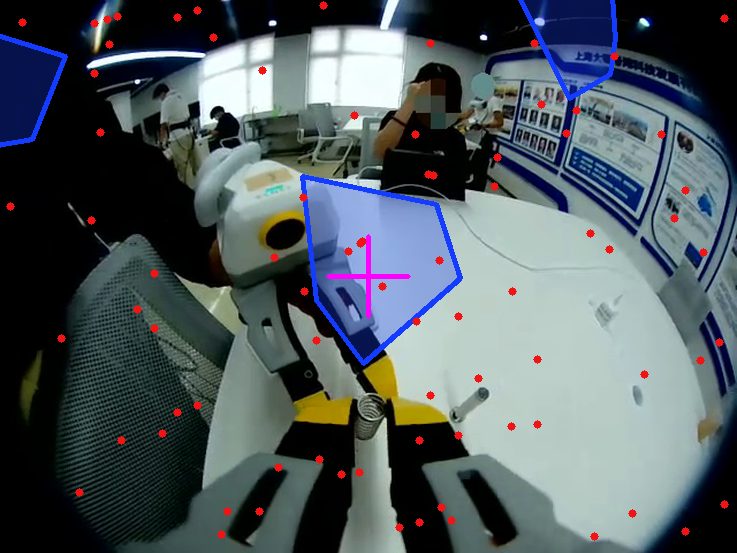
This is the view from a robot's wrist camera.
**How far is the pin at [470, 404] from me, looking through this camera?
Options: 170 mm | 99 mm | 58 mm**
170 mm

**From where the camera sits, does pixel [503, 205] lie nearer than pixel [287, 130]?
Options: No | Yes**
Yes

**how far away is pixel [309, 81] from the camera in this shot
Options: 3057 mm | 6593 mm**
3057 mm

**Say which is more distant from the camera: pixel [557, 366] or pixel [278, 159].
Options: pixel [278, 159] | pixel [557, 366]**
pixel [278, 159]

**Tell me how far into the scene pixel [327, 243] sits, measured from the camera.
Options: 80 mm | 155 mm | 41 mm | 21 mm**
155 mm

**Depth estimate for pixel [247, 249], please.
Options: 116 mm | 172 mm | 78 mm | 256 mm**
116 mm

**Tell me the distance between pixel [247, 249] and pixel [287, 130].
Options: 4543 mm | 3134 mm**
4543 mm

